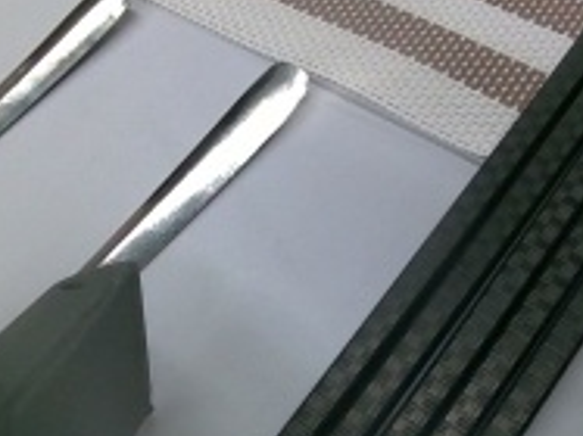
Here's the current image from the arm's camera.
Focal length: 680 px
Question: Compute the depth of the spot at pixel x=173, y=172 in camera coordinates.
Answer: 129 mm

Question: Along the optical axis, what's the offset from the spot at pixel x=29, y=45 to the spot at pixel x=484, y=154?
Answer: -30 mm

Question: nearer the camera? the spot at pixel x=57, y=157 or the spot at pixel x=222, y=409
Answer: the spot at pixel x=222, y=409

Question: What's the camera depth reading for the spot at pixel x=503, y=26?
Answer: 138 mm

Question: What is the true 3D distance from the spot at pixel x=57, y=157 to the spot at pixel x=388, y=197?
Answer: 64 mm

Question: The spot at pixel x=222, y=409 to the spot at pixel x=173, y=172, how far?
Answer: 47 mm

